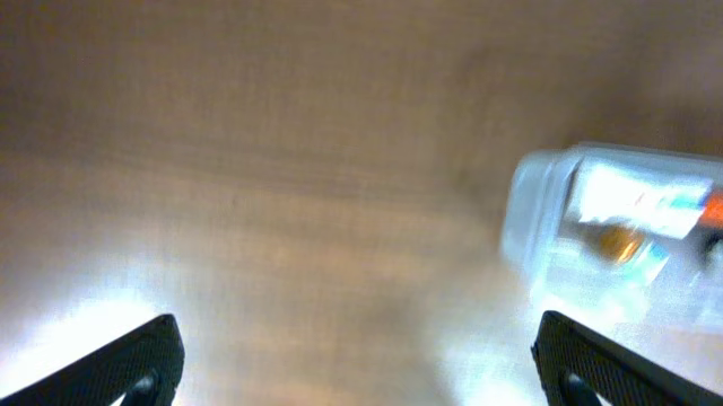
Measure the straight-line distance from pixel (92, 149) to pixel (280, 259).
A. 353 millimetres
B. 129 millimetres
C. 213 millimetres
C.
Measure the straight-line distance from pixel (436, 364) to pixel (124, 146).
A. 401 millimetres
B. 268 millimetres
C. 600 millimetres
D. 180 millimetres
A.
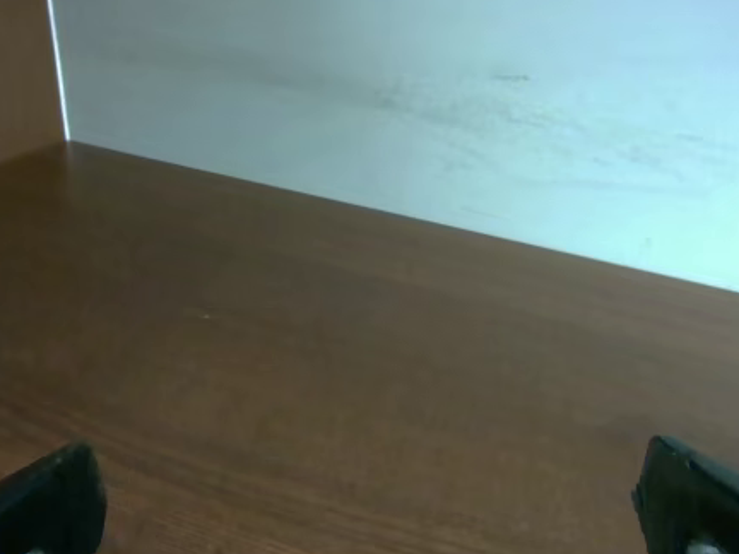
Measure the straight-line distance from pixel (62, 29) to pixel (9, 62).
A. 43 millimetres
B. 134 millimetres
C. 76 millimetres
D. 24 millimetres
C.
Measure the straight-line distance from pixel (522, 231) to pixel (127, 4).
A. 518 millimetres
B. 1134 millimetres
A.
